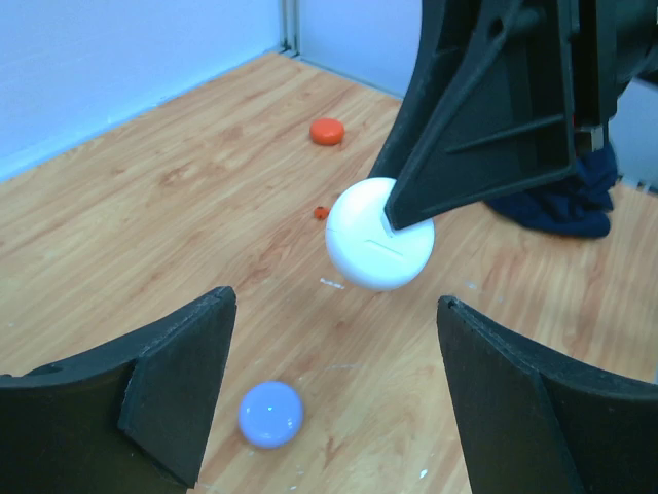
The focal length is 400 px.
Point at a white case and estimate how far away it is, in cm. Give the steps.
Pixel: (379, 235)
Opposite edges: (340, 196), (415, 277)
Size in the image = √((415 - 340)² + (277 - 196)²) = 110 px
Physical size ≈ 4.7 cm
Depth = focal length × physical size / size in the image = 400 × 4.7 / 110 = 17.1 cm
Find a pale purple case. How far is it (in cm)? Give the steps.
Pixel: (269, 415)
Opposite edges: (271, 381), (271, 448)
Size in the image = 448 - 381 = 67 px
Physical size ≈ 4.8 cm
Depth = focal length × physical size / size in the image = 400 × 4.8 / 67 = 28.7 cm
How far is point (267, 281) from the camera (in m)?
0.41
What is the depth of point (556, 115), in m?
0.16
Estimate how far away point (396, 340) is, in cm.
37.1
